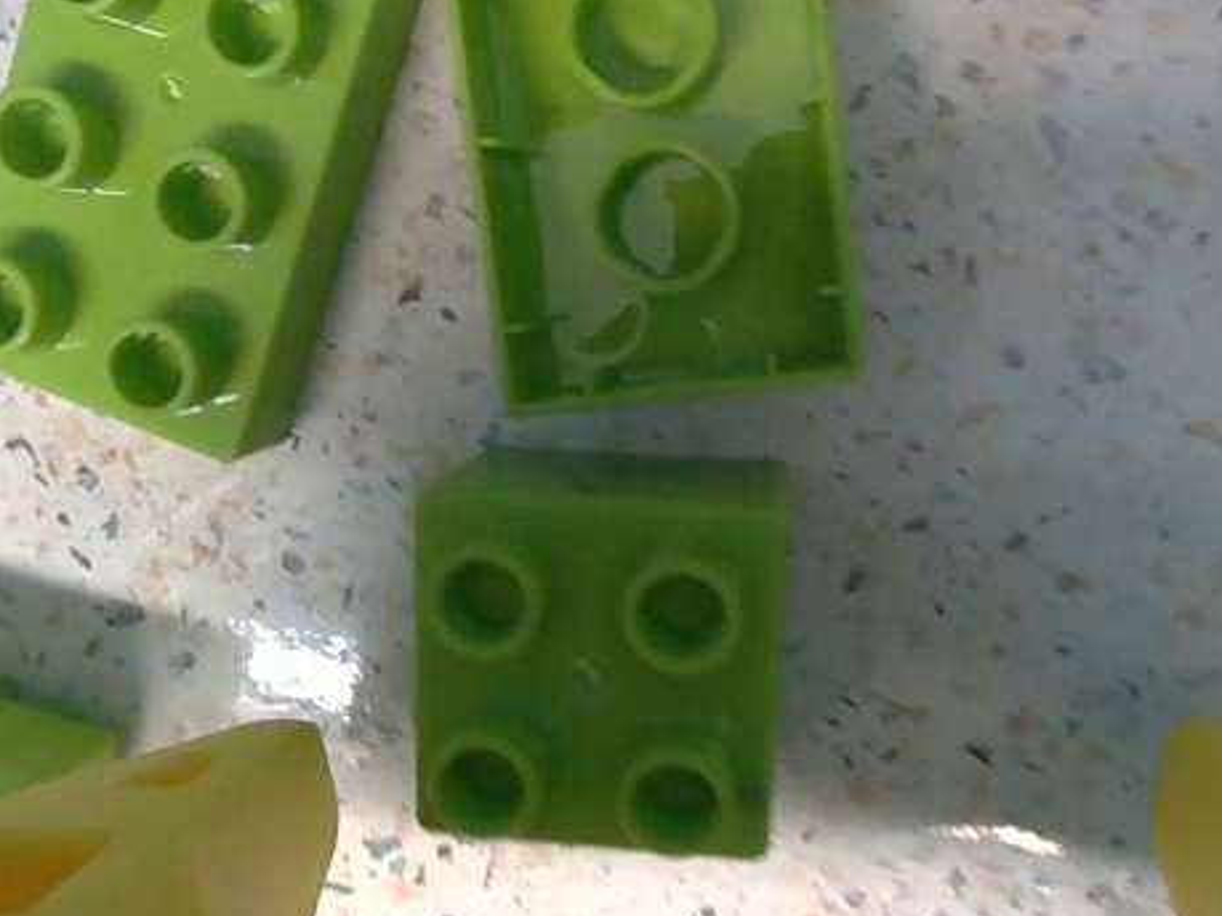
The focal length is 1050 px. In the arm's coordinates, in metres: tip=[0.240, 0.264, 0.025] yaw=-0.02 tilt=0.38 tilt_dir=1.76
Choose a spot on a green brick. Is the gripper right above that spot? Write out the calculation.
Green brick: at (600, 595)
Going straight down, the gripper lands at: (740, 773)
Offset right in the picture ≈ -0.011 m
Offset up in the picture ≈ 0.018 m
Picture right, in the arm's axes = (cos(yaw), sin(yaw)) = (cos(-0.02), sin(-0.02)) = (1.000, -0.020)
Picture up, in the arm's axes = (-sin(yaw), cos(yaw)) = (0.020, 1.000)
Move = offset right · picture right + offset up · picture up = -0.011 · (1.000, -0.020) + 0.018 · (0.020, 1.000) = (-0.011, 0.018) m
Goal = tip + move = (0.240, 0.264) + (-0.011, 0.018) = (0.229, 0.282) m
Length of the move = √((-0.011)² + 0.018²) = 0.021 m
Lined up (within 0.02 m)? 0.021 ≥ 0.02, so no
